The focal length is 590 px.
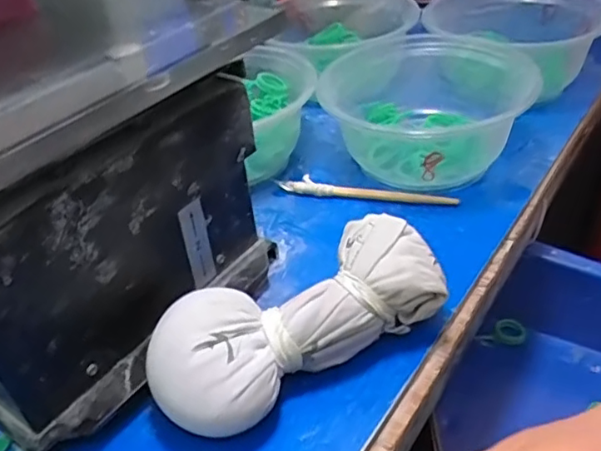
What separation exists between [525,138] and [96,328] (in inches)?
12.16

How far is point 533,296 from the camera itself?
1.421 ft

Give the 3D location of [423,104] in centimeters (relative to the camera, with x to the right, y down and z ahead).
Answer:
(9.4, -9.3, 44.9)

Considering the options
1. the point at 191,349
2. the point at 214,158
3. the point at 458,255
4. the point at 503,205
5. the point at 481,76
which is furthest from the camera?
the point at 481,76

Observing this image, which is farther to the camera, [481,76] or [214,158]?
[481,76]

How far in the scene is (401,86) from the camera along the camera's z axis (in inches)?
17.62

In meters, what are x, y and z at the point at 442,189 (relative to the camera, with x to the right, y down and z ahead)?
(0.090, -0.023, 0.371)

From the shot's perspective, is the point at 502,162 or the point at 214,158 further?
the point at 502,162

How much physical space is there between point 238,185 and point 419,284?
0.106 metres

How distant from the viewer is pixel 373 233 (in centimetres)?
28.2

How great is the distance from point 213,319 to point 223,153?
8.1 centimetres

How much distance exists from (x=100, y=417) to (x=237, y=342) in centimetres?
6.8

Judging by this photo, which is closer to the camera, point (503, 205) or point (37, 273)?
point (37, 273)

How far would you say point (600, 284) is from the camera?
399 mm

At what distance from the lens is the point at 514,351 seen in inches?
17.25

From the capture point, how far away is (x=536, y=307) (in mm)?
437

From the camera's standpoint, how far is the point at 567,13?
497mm

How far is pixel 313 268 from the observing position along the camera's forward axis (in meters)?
0.333

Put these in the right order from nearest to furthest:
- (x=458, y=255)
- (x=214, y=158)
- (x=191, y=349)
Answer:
1. (x=191, y=349)
2. (x=214, y=158)
3. (x=458, y=255)

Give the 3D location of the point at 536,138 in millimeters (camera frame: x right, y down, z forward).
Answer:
(166, -61, 414)

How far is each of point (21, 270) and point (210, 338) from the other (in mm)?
78

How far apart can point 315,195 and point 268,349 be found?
0.151 metres

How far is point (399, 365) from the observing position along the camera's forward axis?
277 millimetres
